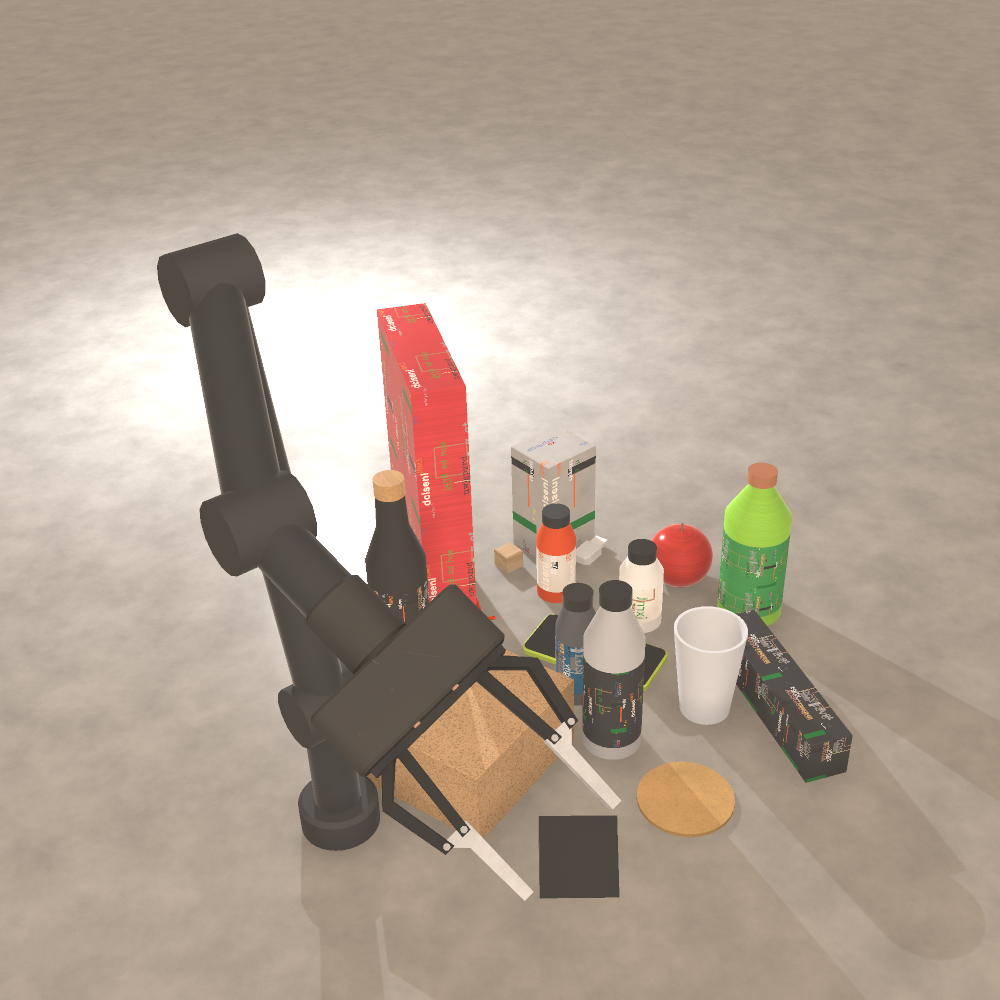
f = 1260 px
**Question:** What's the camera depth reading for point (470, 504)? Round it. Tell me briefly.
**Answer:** Along the camera's viewing axis, point (470, 504) is 50 inches out.

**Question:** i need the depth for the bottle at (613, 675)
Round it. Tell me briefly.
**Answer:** The bottle at (613, 675) has a depth from the camera of 45 inches.

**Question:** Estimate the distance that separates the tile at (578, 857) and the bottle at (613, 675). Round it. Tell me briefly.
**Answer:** The real-world distance between the tile at (578, 857) and the bottle at (613, 675) is approximately 14 inches.

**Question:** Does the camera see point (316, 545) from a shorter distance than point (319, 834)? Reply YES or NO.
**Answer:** YES

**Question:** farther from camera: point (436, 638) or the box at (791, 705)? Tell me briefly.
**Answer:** As for point (436, 638) and the box at (791, 705), the farther away is the box at (791, 705).

